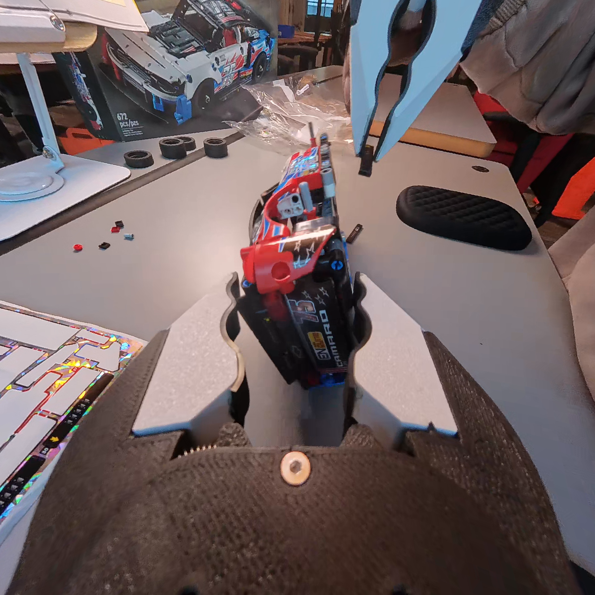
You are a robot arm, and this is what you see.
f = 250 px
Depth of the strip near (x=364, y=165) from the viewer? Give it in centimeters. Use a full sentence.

Measured from the camera, the strip near (x=364, y=165) is 16.6 centimeters away.

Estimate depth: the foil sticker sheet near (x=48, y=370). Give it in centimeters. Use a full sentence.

Relative to the camera, the foil sticker sheet near (x=48, y=370) sits at a depth of 17.9 centimeters.

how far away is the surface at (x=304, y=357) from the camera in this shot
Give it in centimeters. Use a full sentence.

The surface at (x=304, y=357) appears at a camera distance of 14.2 centimeters.

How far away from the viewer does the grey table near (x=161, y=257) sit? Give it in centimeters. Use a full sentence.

From where the picture was taken, the grey table near (x=161, y=257) is about 27.6 centimeters away.

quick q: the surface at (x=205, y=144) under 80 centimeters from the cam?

yes

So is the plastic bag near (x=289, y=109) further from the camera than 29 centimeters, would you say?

yes

